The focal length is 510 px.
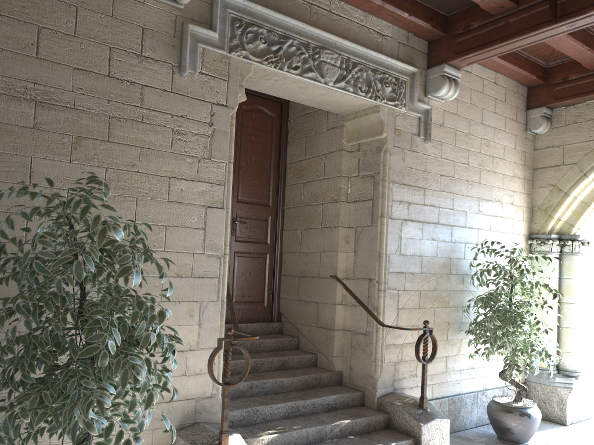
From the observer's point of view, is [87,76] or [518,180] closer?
[87,76]

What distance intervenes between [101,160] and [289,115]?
7.99ft

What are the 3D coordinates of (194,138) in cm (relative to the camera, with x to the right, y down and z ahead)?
(-58, -61, 290)

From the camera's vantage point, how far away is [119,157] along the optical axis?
2647 mm

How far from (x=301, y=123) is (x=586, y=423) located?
3.79 m

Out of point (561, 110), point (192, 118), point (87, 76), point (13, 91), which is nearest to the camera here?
point (13, 91)

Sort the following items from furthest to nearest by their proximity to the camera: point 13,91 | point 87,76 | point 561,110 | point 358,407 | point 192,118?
point 561,110 → point 358,407 → point 192,118 → point 87,76 → point 13,91

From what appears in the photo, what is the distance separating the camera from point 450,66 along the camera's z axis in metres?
3.98

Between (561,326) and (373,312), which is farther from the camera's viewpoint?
(561,326)

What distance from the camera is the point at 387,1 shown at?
357 cm

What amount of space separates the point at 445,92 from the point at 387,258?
1.39m

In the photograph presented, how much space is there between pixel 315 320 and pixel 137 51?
2.44 meters

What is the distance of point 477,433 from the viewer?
429 cm

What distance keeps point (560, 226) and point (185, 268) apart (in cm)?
375

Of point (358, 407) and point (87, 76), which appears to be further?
point (358, 407)

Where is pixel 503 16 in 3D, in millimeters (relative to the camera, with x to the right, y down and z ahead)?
(1441, -1604, 3581)

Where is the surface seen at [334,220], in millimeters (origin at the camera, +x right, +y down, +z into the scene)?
(303, -207, 4105)

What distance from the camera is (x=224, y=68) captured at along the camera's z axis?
3011mm

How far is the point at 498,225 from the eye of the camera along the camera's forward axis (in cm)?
468

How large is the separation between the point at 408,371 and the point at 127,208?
2.45 m

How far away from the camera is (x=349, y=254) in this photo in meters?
4.07

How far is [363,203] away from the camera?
3.98 m

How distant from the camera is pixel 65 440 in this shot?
2.49 meters
